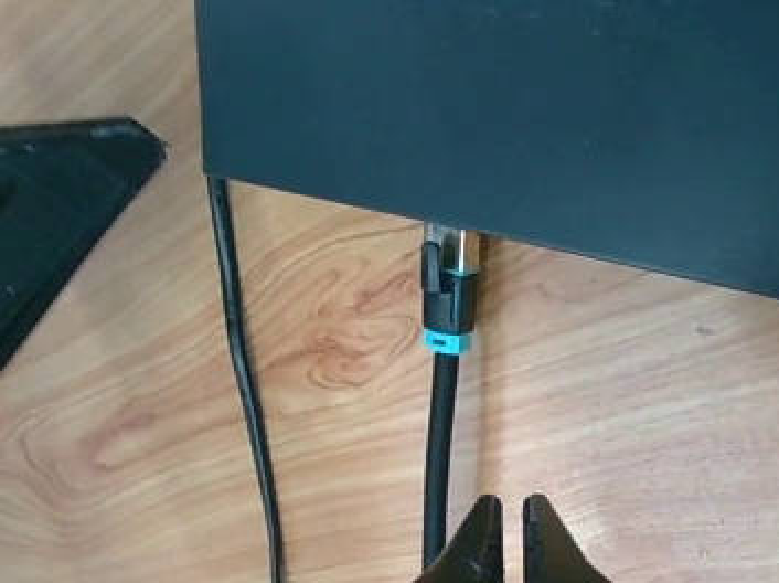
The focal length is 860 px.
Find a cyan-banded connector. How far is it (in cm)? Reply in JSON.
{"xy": [449, 250], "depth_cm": 20.7}
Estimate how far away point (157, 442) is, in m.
0.31
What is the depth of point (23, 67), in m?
0.28
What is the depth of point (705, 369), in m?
0.20
